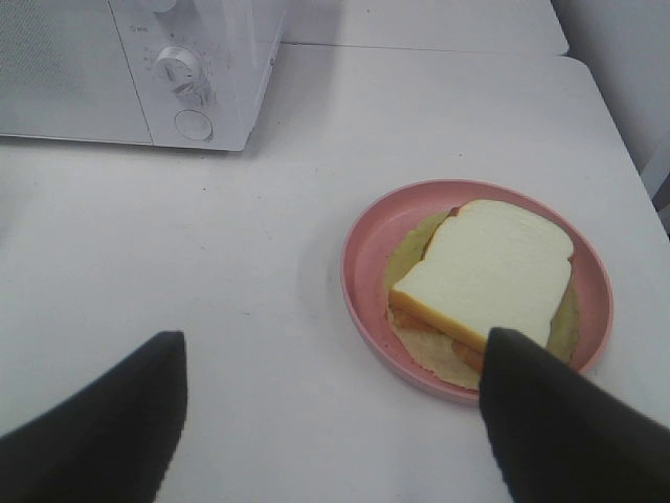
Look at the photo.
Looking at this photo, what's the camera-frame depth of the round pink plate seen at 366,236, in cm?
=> 45.1 centimetres
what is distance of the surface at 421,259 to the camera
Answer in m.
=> 0.397 metres
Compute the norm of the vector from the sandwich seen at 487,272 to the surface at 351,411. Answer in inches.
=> 5.5 inches
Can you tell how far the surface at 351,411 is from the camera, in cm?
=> 36.7 centimetres
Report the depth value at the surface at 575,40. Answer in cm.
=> 75.9 centimetres
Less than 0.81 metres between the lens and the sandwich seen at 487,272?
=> yes
